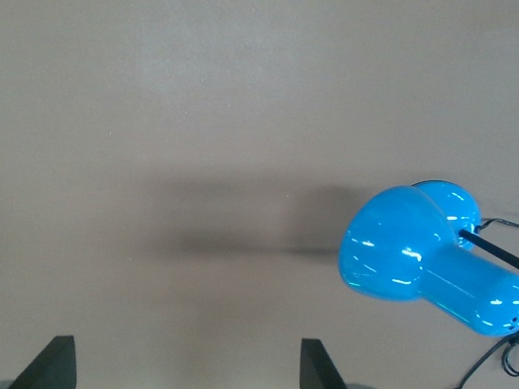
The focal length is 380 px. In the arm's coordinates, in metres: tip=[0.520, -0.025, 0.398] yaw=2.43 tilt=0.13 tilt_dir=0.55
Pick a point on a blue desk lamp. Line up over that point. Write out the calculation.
Blue desk lamp: at (407, 243)
Going straight down, the gripper lands at: (217, 183)
Offset right in the picture ≈ 0.163 m
Offset up in the picture ≈ -0.007 m
Picture right, in the arm's axes = (cos(yaw), sin(yaw)) = (cos(2.43), sin(2.43)) = (-0.757, 0.653)
Picture up, in the arm's axes = (-sin(yaw), cos(yaw)) = (-0.653, -0.757)
Move = offset right × picture right + offset up × picture up = 0.163 × (-0.757, 0.653) + (-0.007) × (-0.653, -0.757) = (-0.119, 0.112) m
Goal = tip + move = (0.520, -0.025) + (-0.119, 0.112) = (0.401, 0.087) m
Distance to move = √((-0.119)² + 0.112²) = 0.163 m
Lined up before the move (within 0.02 m)? 0.163 ≥ 0.02, so no
